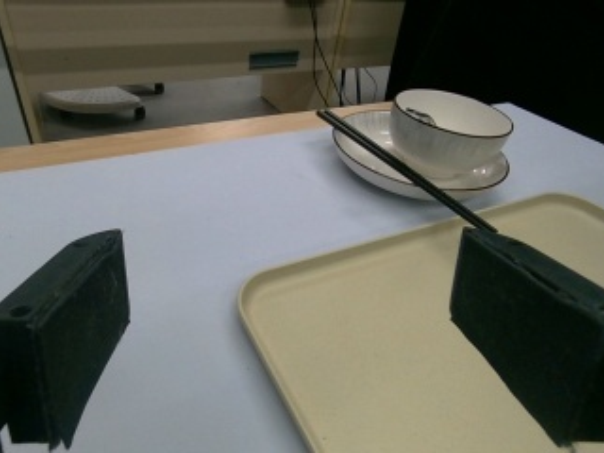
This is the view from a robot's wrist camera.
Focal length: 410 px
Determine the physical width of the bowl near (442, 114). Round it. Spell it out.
ten centimetres
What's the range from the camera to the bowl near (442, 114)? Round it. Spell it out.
forty-five centimetres
